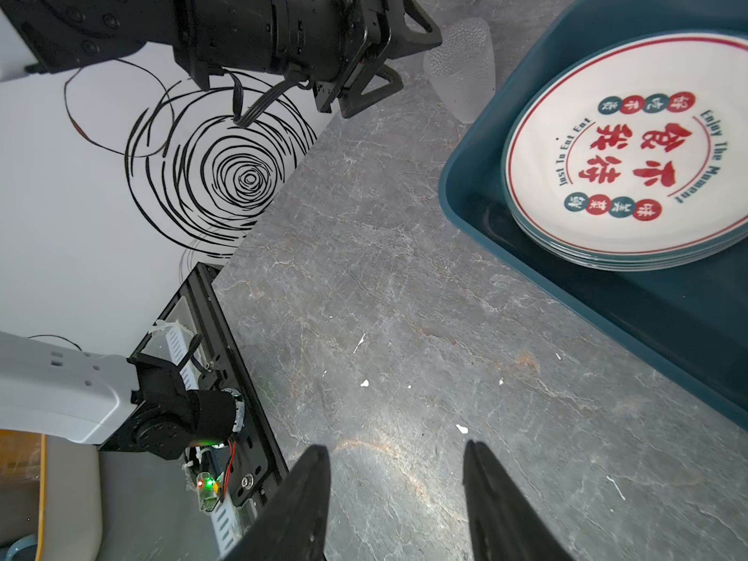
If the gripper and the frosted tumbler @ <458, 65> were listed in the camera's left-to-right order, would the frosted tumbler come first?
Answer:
No.
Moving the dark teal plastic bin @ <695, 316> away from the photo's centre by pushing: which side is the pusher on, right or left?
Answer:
Left.
